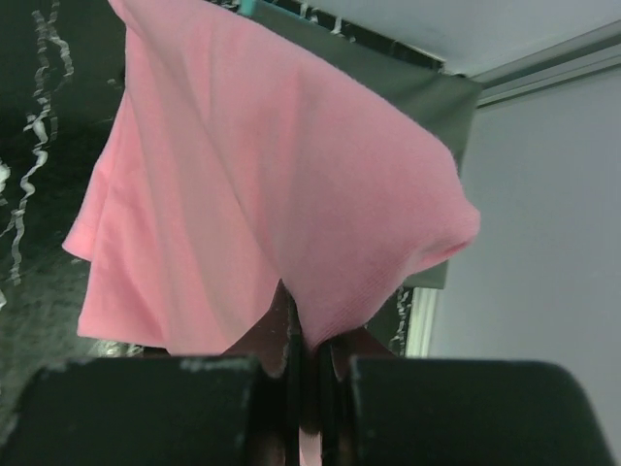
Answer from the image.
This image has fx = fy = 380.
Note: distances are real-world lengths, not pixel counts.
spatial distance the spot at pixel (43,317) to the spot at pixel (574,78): 46 cm.
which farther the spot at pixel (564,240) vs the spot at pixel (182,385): The spot at pixel (564,240).
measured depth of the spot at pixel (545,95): 35 cm.
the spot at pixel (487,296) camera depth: 39 cm.
